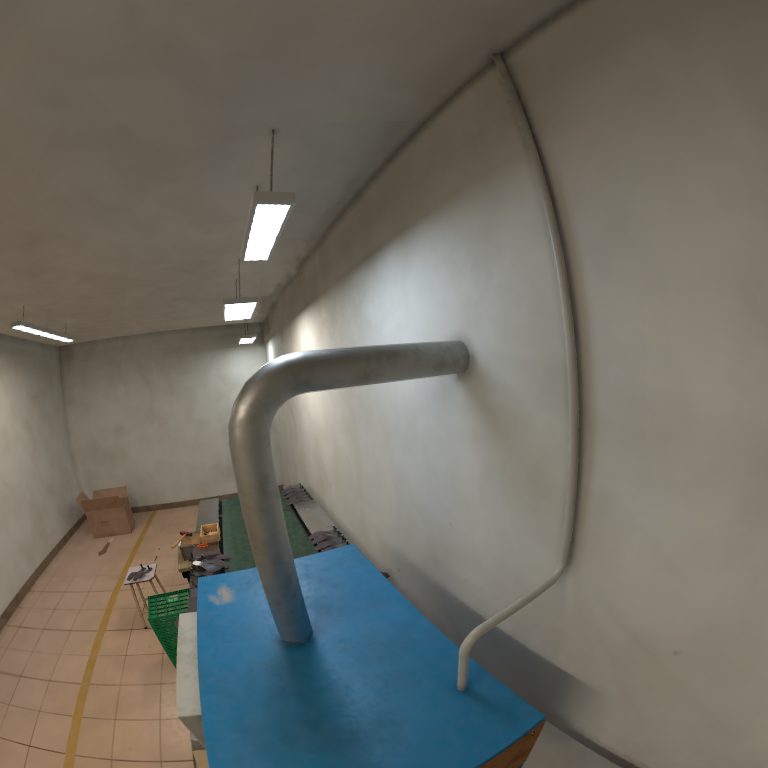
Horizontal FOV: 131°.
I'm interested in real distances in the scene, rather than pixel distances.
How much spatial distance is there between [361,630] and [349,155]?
1.652 metres

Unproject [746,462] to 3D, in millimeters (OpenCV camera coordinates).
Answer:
(598, 130, 307)

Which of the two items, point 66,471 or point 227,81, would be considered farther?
point 66,471

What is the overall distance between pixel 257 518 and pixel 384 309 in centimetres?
97.3

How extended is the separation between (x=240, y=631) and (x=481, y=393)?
1.019 meters

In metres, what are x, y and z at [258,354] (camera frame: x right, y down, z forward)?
(-1.961, -0.461, 4.980)

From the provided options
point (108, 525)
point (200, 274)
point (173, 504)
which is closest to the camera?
point (200, 274)

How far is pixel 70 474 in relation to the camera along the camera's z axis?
11.053 ft

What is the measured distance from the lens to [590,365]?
604 mm

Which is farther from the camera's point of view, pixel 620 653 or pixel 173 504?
pixel 173 504

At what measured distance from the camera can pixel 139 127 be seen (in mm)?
639

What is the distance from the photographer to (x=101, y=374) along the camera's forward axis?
3.813m

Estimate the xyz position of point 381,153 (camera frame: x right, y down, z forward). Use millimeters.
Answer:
(-10, -923, 1124)

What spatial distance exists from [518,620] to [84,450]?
19.040ft

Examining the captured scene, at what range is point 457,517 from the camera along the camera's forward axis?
107.5 centimetres

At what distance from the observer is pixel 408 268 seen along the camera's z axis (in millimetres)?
1176

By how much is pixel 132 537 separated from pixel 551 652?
4.759 meters

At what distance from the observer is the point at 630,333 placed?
0.511 metres

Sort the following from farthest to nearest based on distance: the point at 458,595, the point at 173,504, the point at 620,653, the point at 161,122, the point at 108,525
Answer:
the point at 173,504 > the point at 108,525 > the point at 458,595 > the point at 161,122 > the point at 620,653

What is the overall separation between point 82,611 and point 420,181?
159.59 inches

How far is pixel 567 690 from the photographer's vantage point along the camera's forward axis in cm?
59.7

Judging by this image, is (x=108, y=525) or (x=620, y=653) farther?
(x=108, y=525)

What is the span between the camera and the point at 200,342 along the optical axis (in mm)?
4557
